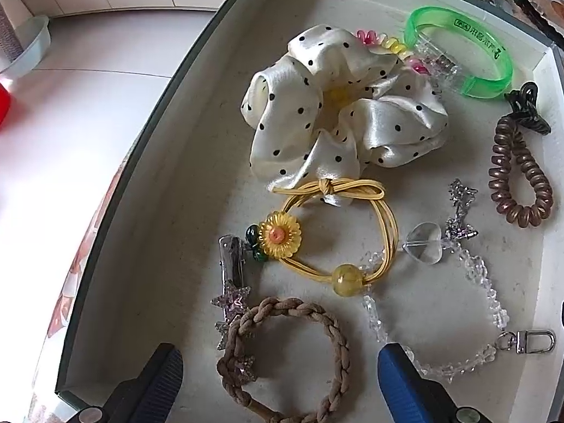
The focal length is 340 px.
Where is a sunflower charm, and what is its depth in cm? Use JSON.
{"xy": [280, 230], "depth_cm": 13.3}
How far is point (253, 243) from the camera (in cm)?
14.0
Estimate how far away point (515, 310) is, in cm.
14.0
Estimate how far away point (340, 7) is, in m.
0.176
